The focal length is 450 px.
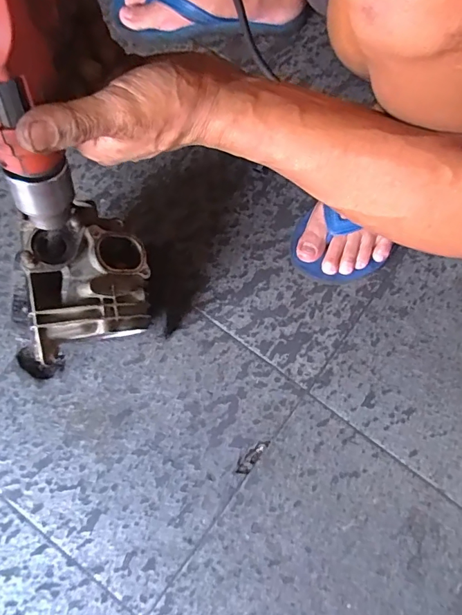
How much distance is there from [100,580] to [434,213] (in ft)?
1.593

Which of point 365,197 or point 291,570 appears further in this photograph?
point 291,570

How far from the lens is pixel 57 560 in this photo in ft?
1.592

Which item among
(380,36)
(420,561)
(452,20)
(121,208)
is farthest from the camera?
(121,208)

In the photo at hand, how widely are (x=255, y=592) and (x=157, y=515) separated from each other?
0.431 ft

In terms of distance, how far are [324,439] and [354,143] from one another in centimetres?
34.0

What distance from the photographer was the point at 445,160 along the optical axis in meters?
0.279

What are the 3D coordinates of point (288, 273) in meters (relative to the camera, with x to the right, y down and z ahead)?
(0.070, -0.041, 0.545)

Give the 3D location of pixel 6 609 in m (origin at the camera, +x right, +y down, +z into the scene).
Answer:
(-0.239, 0.322, 0.476)

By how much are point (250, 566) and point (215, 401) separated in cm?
17.8

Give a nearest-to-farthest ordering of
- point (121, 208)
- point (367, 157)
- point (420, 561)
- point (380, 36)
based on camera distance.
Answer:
1. point (380, 36)
2. point (367, 157)
3. point (420, 561)
4. point (121, 208)

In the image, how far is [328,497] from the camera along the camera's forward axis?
1.617 feet

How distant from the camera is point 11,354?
53.2 cm

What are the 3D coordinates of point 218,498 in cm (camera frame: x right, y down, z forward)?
(-1.4, 21.2, 49.6)

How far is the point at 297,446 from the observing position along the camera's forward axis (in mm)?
505

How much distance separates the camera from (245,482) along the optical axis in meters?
0.499

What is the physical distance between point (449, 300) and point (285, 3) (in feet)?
1.390

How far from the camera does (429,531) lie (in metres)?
0.482

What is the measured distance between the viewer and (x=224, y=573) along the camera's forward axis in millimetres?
480

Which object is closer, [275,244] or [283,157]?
[283,157]

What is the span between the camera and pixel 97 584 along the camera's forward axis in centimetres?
47.9

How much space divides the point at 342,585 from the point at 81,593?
0.277 meters

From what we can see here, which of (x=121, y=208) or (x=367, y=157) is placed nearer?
(x=367, y=157)
